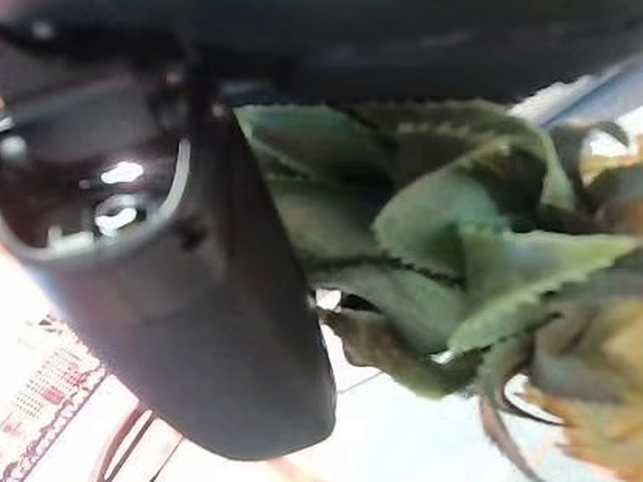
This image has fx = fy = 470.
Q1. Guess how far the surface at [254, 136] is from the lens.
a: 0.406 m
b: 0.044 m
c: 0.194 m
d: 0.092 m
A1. d

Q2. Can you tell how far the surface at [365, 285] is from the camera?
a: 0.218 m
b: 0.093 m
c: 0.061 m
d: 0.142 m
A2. b

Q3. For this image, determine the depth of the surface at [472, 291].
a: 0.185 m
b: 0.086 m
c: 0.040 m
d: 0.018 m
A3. b

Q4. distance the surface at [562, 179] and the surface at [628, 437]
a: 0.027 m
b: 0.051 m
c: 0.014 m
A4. b

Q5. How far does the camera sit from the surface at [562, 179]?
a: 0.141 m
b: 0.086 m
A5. b

